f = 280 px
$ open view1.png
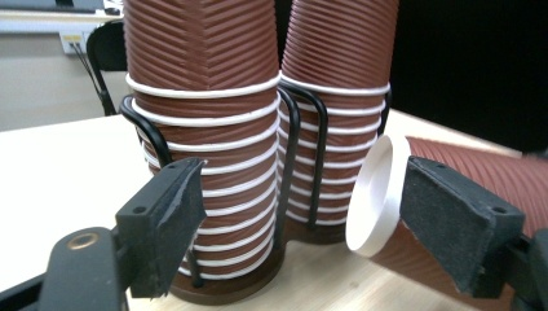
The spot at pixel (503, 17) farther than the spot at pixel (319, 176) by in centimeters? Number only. 61.8
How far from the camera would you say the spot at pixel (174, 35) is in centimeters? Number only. 12.2
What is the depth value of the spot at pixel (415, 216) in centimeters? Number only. 8.8
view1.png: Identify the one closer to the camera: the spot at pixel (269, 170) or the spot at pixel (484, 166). spot at pixel (484, 166)
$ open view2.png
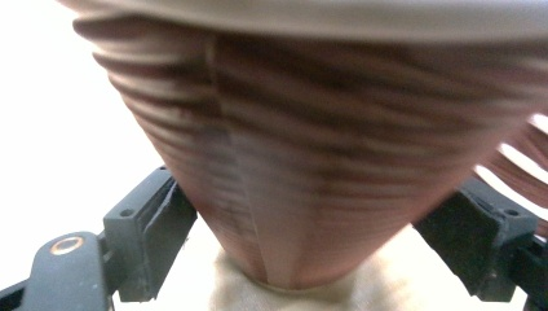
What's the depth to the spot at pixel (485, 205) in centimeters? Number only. 6.9
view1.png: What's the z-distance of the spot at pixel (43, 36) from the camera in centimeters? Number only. 117.1
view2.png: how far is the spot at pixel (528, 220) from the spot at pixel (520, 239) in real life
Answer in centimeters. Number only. 0.5
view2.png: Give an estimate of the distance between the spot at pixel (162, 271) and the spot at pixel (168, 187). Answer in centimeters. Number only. 2.2
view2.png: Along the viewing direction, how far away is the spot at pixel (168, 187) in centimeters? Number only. 7.8
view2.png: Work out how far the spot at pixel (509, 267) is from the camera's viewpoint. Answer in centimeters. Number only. 6.7
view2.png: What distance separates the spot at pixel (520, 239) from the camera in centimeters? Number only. 6.5
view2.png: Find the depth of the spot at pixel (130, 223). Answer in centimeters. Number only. 6.3
